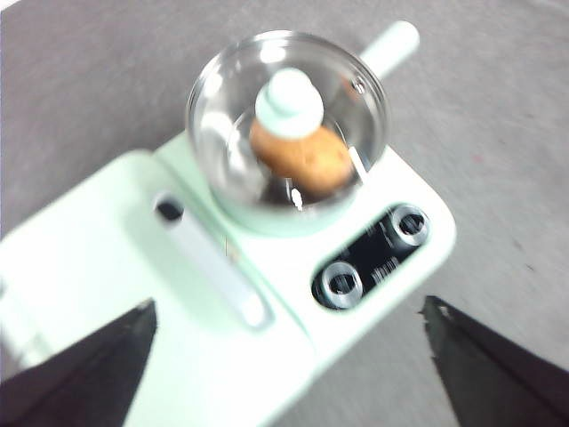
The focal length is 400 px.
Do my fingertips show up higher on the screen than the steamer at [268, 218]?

no

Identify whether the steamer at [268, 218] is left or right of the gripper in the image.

left

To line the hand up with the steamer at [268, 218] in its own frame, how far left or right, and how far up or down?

0.019 meters left; 0.040 meters down

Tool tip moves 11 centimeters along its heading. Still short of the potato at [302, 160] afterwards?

yes

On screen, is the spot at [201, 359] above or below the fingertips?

below

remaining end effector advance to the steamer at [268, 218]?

0.183 meters

